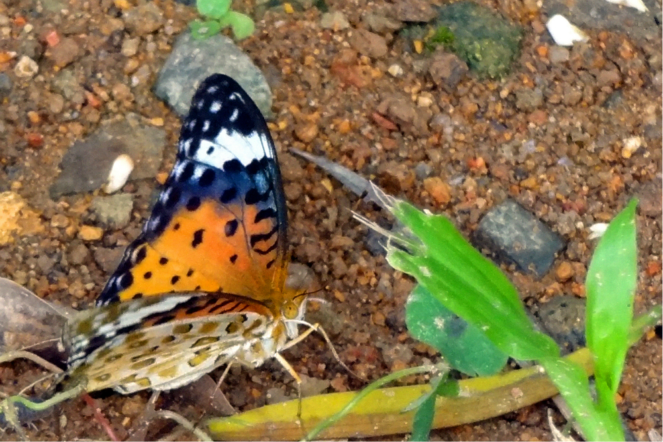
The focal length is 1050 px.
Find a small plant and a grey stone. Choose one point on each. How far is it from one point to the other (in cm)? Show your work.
Small plant: pixel (509, 318), depth ≈ 14.6 cm
Grey stone: pixel (205, 64), depth ≈ 19.6 cm
Difference across the image ≈ 6.4 cm
Depth difference = 19.6 − 14.6 = 5.0 cm
Distance = √(difference across the image² + depth difference²) = √(6.4² + 5.0²) = 8.1 cm
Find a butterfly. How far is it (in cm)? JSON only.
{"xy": [198, 262], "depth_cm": 16.9}
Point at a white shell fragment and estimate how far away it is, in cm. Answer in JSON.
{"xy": [564, 31], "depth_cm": 20.8}
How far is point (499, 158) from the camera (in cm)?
19.7
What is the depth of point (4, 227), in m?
0.182
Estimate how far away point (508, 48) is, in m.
0.205
